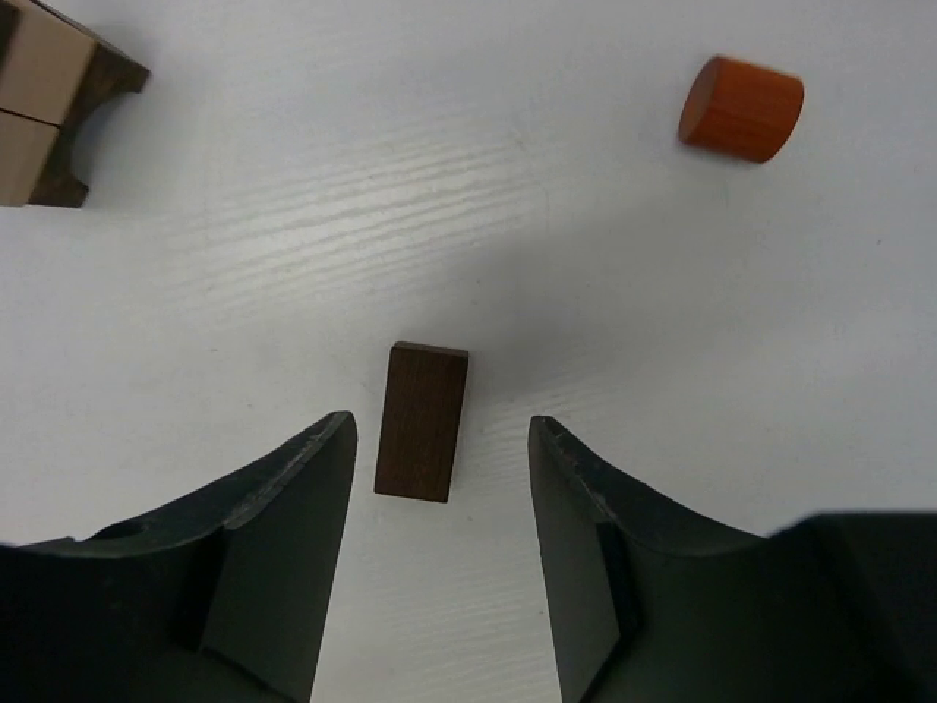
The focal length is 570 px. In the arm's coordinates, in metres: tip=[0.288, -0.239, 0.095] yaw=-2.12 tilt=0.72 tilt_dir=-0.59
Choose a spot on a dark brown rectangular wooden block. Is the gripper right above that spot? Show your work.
Dark brown rectangular wooden block: pixel (425, 391)
Going straight down, the gripper lands at: (443, 376)
Offset right in the picture ≈ -0.007 m
Offset up in the picture ≈ -0.006 m
Picture right, in the arm's axes = (cos(yaw), sin(yaw)) = (cos(-2.12), sin(-2.12)) = (-0.522, -0.853)
Picture up, in the arm's axes = (-sin(yaw), cos(yaw)) = (0.853, -0.522)
Move = offset right × picture right + offset up × picture up = -0.007 × (-0.522, -0.853) + (-0.006) × (0.853, -0.522) = (-0.001, 0.009) m
Goal = tip + move = (0.288, -0.239) + (-0.001, 0.009) = (0.287, -0.230) m
Distance to move = √((-0.001)² + 0.009²) = 0.009 m
Lined up (within 0.02 m)? 0.009 < 0.02, so yes
